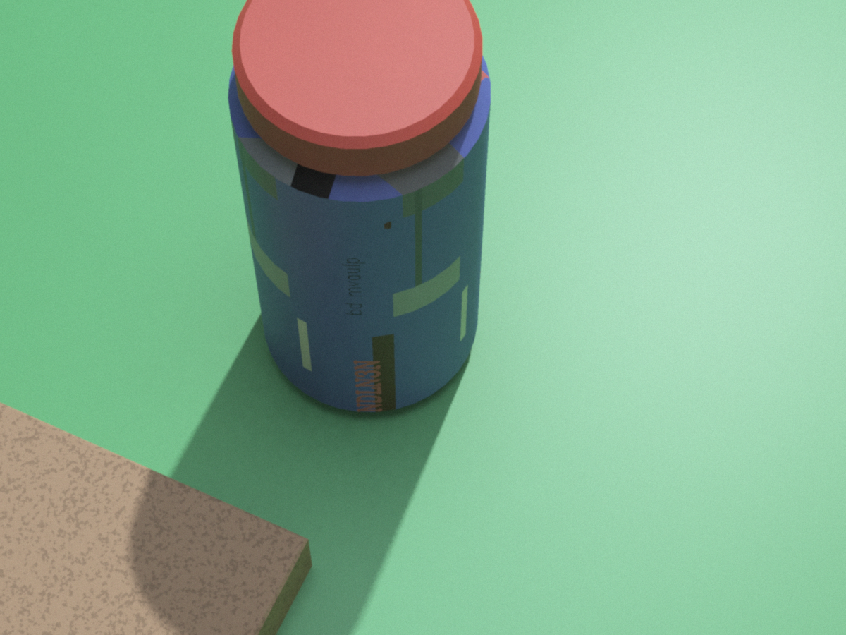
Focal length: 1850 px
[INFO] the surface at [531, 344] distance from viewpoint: 21.2 inches
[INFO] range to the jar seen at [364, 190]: 16.6 inches
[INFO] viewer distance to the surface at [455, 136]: 16.8 inches
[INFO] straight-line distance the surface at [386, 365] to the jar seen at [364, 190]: 3.4 inches
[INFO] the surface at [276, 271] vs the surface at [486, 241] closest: the surface at [276, 271]
